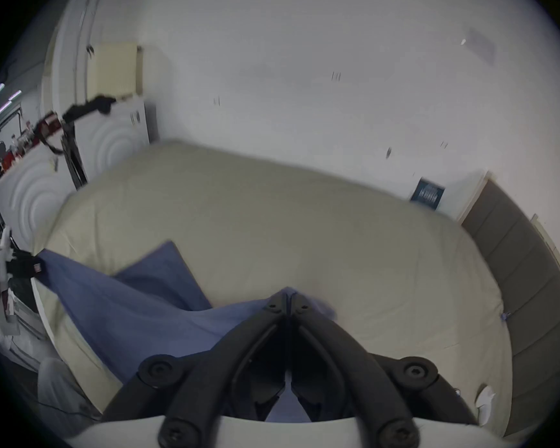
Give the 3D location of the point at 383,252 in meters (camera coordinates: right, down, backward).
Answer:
(0.305, 0.087, -0.483)

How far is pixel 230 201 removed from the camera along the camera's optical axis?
593mm

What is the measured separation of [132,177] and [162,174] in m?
0.17

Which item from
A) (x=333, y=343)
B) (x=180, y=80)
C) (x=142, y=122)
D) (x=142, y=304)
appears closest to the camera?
(x=333, y=343)

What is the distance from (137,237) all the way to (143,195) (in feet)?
0.73

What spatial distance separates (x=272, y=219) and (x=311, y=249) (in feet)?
0.50

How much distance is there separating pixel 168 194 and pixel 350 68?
2.944 feet

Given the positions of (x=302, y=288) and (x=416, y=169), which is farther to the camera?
(x=416, y=169)

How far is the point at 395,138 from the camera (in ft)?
2.21

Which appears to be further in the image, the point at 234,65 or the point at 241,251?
the point at 234,65

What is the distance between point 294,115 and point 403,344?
3.127 feet

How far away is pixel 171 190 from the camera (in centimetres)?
60.5

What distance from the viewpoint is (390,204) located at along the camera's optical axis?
70.0 cm

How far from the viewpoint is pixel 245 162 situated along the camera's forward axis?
828 mm

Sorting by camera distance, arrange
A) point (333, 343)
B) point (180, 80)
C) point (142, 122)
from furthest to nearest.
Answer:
1. point (142, 122)
2. point (180, 80)
3. point (333, 343)

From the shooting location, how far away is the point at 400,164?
0.73 m

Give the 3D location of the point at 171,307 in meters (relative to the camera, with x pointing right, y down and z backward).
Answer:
(-0.226, 0.174, -0.314)

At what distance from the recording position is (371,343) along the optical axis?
29.5 cm

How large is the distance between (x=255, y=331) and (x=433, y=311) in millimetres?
518

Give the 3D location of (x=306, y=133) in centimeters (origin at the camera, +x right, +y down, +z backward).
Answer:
(12.5, -44.0, -81.0)

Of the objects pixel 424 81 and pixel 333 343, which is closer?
pixel 333 343

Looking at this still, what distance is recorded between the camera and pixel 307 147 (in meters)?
0.85

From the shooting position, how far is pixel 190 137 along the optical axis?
103.5cm
